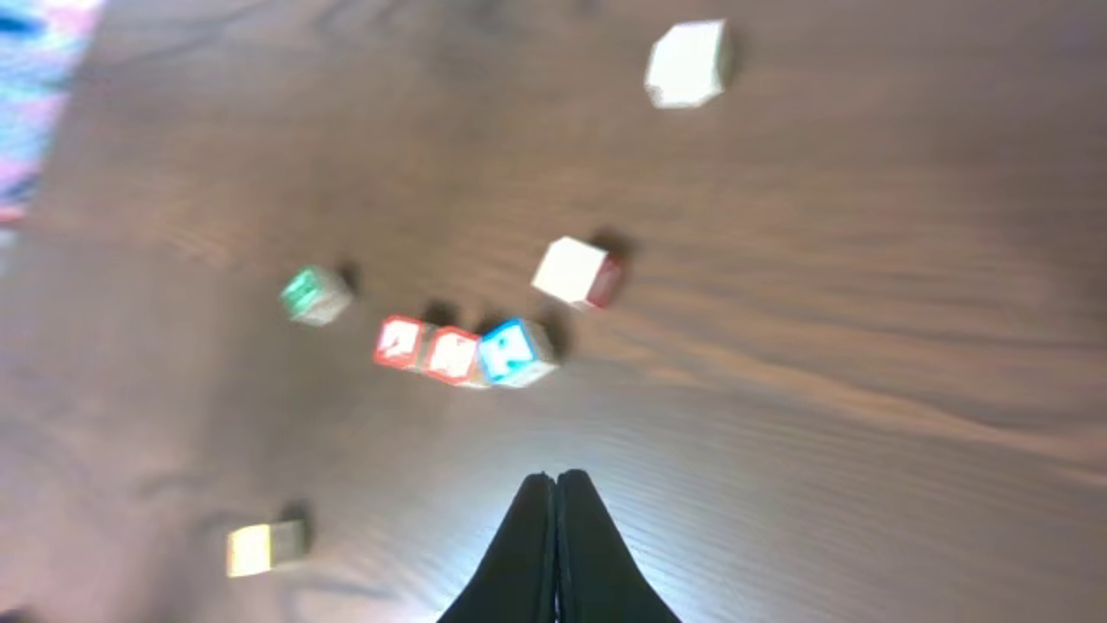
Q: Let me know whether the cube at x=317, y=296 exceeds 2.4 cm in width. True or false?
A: True.
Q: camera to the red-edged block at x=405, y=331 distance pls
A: About 36.2 cm.
